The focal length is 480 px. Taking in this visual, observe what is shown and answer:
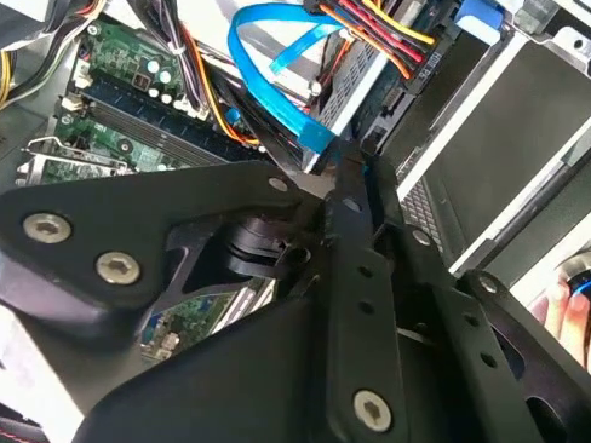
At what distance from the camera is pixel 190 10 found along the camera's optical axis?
1.058 feet

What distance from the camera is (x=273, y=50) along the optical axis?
1.090 ft

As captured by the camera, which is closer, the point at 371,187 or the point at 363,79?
the point at 371,187

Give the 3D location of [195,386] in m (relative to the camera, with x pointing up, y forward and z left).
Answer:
(-0.022, 0.065, 0.013)

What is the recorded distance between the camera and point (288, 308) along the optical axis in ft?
0.278

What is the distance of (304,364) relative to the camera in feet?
0.246

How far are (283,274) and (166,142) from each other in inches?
10.00

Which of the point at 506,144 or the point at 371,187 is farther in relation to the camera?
the point at 506,144

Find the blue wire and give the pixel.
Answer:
[241, 46]

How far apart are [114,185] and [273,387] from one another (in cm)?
4.5

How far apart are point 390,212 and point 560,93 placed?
0.149 metres

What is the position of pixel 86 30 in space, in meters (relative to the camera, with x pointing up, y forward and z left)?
(0.125, 0.317, 0.137)

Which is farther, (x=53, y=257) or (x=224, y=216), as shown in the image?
(x=224, y=216)

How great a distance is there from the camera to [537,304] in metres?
0.447

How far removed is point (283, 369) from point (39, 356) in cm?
3.3

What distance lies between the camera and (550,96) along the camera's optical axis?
231 mm

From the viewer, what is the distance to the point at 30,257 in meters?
0.066

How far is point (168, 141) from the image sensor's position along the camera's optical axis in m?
0.337
